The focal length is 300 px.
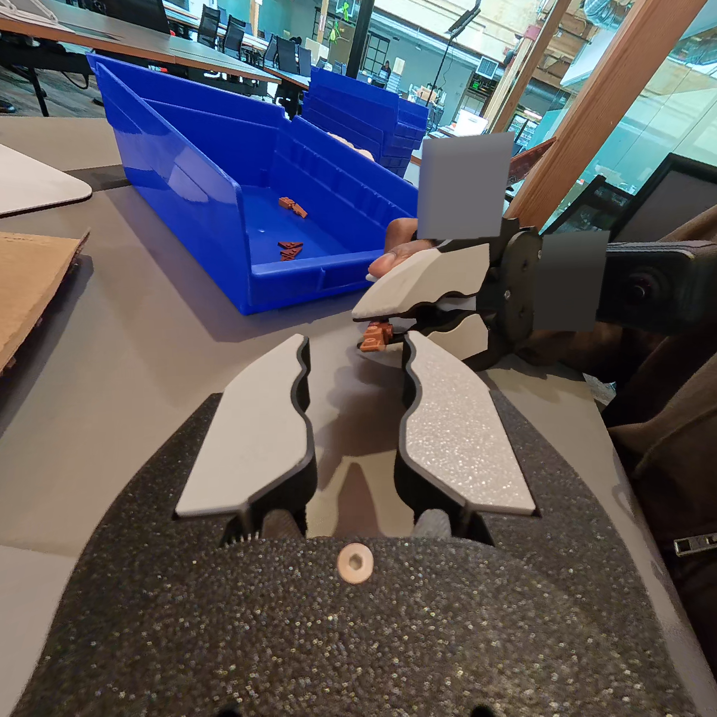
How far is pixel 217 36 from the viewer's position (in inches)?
154.47

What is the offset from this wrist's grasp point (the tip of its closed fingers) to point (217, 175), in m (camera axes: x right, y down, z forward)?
(-0.083, -0.100, 0.035)

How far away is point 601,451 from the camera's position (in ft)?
0.89

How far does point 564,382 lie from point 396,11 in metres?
7.06

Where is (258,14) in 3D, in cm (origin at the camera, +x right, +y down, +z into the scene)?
(-160.7, -552.9, 483.9)

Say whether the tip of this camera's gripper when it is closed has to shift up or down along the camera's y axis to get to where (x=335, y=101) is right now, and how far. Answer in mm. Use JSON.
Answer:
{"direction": "up", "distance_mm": 676}

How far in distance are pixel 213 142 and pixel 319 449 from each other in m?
0.41

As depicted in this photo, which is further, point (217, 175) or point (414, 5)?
point (414, 5)

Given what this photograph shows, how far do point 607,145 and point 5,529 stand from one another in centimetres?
510.5

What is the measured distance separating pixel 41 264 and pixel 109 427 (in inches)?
5.51

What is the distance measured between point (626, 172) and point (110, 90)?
15.469 ft

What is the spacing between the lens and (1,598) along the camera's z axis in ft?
0.34

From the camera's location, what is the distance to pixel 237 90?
2.36 m

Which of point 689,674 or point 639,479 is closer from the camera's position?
point 689,674

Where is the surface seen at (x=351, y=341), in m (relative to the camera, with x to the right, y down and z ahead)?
(-0.006, -0.016, 0.270)

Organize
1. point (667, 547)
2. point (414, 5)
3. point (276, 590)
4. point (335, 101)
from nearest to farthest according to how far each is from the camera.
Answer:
1. point (276, 590)
2. point (667, 547)
3. point (335, 101)
4. point (414, 5)

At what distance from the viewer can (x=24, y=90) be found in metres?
2.56

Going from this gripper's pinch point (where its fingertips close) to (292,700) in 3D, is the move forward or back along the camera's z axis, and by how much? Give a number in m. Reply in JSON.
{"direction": "back", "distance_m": 0.107}

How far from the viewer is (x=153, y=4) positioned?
216.5 cm

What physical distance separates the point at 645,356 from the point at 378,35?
6999mm

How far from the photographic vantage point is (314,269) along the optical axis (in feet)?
0.78

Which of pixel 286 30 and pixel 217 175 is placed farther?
pixel 286 30

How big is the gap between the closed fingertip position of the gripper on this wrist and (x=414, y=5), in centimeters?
713.6

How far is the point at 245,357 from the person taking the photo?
219 millimetres

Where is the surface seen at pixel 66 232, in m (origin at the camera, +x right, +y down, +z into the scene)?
(-0.245, -0.105, 0.252)

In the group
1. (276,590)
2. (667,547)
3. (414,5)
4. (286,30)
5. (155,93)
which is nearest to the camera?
(276,590)

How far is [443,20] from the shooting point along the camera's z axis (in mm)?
4669
